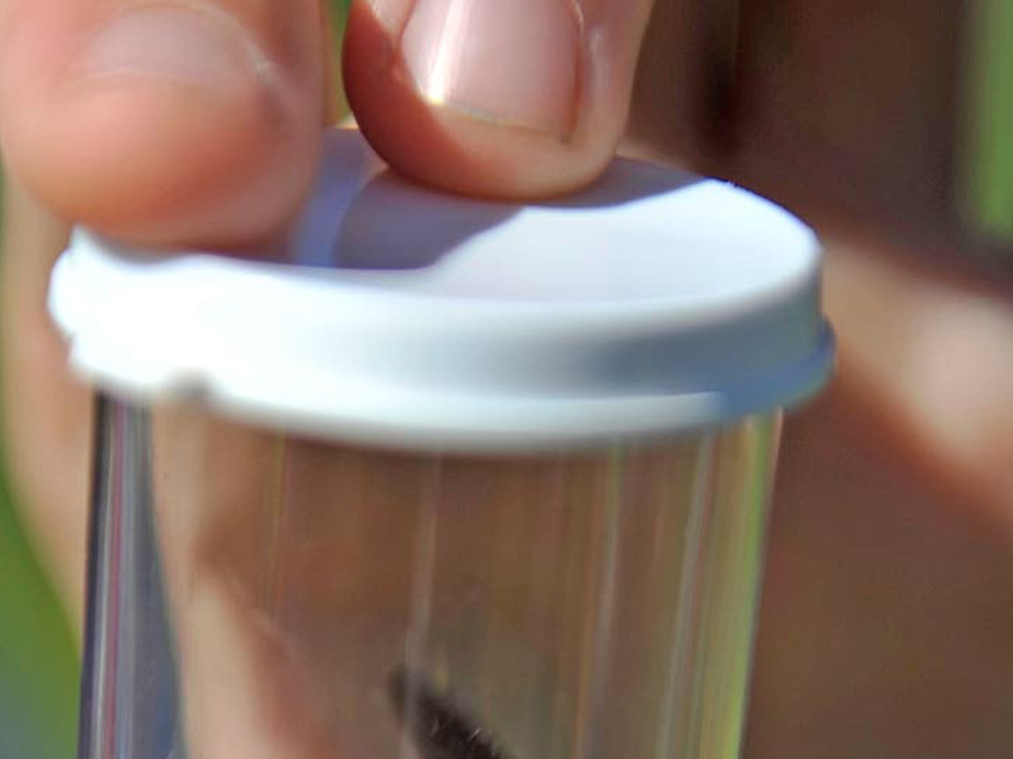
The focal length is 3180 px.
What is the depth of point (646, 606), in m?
0.165
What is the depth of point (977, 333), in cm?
20.8
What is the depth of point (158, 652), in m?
0.167
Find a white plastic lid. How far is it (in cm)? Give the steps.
Location: (471, 314)
Edge pixels: (58, 321), (817, 307)
Apparent size = √((817 − 58)² + (321 − 307)²) = 759 px
Physical size ≈ 3.3 cm
Depth = focal length × physical size / apparent size = 3180 × 3.3 / 759 = 13.8 cm
